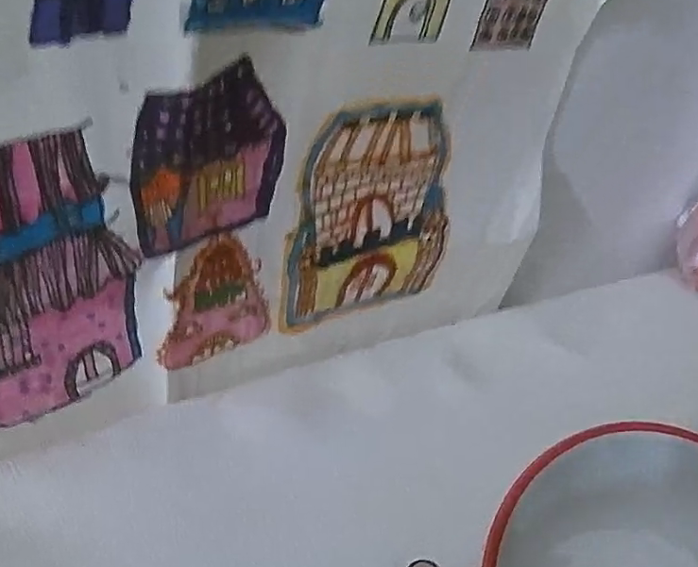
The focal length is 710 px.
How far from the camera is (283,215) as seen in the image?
0.921ft

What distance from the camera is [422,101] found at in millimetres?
291

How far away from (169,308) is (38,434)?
7.2 centimetres

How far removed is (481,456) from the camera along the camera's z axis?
28.3 centimetres

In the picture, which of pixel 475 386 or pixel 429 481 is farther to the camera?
pixel 475 386

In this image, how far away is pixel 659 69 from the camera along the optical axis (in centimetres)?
35.8

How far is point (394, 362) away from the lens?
32.9 centimetres

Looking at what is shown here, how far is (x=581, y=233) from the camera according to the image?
0.393 meters

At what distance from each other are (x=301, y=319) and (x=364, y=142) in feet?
0.261

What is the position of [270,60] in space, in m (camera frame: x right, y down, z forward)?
(-0.030, -0.080, 0.244)

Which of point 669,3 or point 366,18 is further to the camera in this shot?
point 669,3

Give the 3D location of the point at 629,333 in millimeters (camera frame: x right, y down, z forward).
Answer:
(159, 26, 380)

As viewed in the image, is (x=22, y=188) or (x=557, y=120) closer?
(x=22, y=188)

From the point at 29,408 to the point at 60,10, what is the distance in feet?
0.479

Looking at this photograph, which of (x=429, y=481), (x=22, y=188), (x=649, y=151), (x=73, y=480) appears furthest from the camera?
(x=649, y=151)

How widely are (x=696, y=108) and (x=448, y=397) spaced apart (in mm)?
248

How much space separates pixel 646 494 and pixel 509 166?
20.8cm

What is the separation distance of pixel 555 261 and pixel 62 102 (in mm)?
281

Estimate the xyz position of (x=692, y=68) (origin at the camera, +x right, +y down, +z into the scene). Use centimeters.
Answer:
(19.4, -13.7, 37.3)

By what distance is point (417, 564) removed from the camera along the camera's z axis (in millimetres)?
231

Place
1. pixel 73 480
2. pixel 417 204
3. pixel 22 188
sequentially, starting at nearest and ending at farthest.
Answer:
pixel 22 188
pixel 73 480
pixel 417 204

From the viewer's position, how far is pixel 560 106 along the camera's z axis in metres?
0.336

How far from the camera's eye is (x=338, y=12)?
0.814ft
